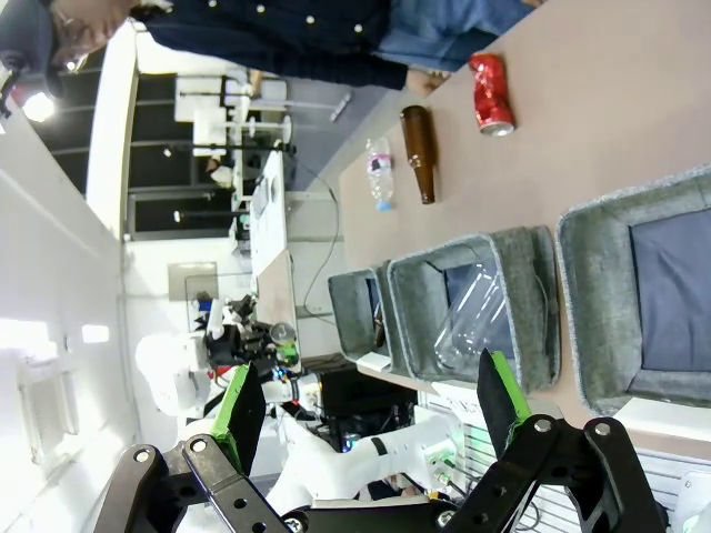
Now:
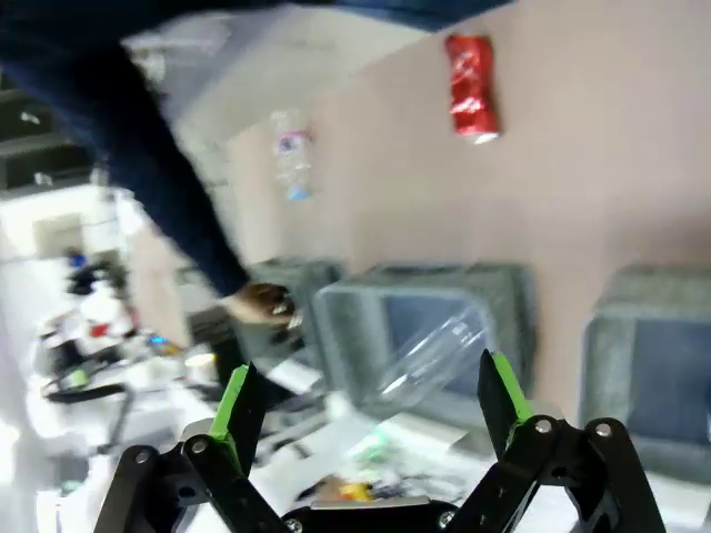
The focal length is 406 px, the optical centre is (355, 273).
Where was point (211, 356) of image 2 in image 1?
[318, 386]
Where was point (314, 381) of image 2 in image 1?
[389, 362]
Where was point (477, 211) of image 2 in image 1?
[505, 190]
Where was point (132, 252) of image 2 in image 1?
[260, 288]
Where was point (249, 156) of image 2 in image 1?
[353, 184]
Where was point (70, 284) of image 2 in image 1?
[199, 326]
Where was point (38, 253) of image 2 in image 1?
[169, 294]
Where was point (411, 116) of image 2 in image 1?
[458, 127]
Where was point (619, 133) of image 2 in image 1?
[591, 98]
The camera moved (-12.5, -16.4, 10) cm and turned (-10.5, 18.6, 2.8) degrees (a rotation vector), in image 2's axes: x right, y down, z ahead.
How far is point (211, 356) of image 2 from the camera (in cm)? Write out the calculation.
Same point in image 1: (318, 386)
Lens distortion: too large to triangulate
Depth ≈ 168.9 cm
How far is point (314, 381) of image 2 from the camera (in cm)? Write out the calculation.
Same point in image 1: (389, 362)
Lens distortion: small
Without the rotation = (389, 362) rotated by (10.5, -18.6, -2.8) degrees = (258, 288)
Parallax in y = 288 - 381 = -93 px
Pixels from centre = 288 - 273 = 15 px
Depth = (focal length * move down - pixels from centre * move ahead) / parallax = (406 * (-16.4) - 15 * 10) / (-93) = (-6658.4 - 150) / (-93) = -6808.4 / (-93) = 73.2 cm
